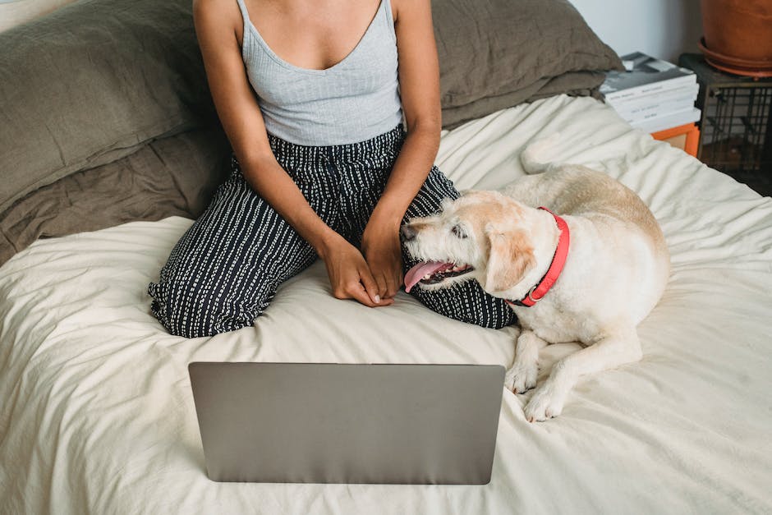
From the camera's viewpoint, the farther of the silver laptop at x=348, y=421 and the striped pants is the striped pants.
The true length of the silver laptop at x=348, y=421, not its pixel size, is 0.34 m.
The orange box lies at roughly 2.38 m from the camera.
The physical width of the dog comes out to 0.31 m.
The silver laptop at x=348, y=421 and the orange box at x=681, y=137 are 1.40 m apart.
